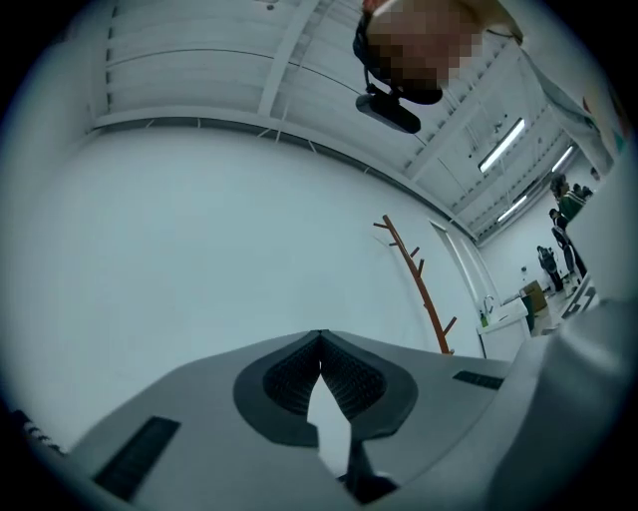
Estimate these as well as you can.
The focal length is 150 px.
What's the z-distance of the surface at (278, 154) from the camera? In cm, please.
107.9 cm

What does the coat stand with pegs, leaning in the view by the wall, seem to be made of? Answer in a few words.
Wood

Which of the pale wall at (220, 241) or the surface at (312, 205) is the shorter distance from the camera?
the pale wall at (220, 241)

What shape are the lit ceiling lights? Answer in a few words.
Long, thin strips

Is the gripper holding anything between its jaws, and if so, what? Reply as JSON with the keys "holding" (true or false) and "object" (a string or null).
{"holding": false, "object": null}

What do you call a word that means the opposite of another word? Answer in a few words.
An antonym

